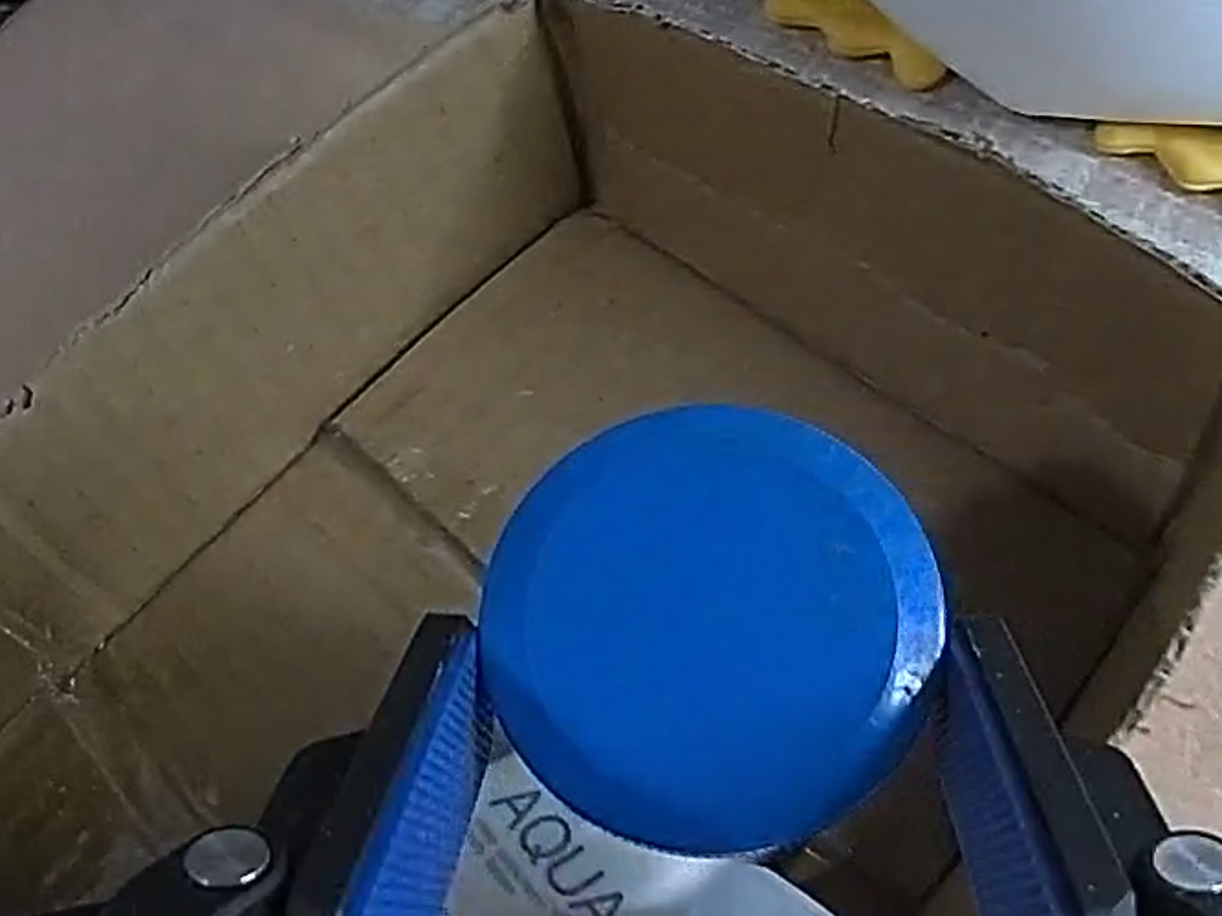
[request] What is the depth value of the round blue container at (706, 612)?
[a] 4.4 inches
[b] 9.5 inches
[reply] [a] 4.4 inches
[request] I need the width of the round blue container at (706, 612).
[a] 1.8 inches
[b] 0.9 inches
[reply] [a] 1.8 inches
